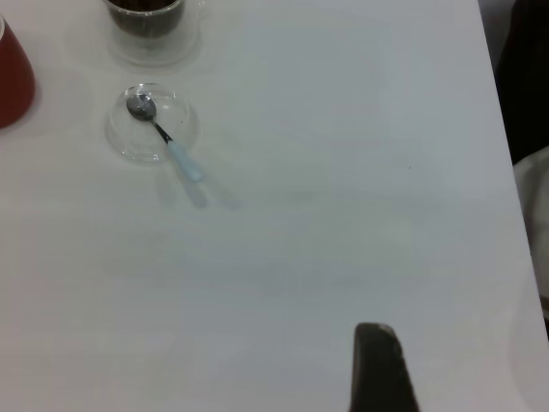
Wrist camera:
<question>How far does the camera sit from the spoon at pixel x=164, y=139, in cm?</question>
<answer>56.5cm</answer>
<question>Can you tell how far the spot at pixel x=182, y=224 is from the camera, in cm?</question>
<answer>52.3cm</answer>
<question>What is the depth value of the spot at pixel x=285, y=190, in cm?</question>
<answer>54.9cm</answer>
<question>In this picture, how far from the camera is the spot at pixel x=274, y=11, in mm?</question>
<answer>672mm</answer>
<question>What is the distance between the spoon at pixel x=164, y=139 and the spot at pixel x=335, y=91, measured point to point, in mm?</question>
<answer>186mm</answer>
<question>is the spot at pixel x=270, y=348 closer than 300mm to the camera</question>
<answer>nope</answer>
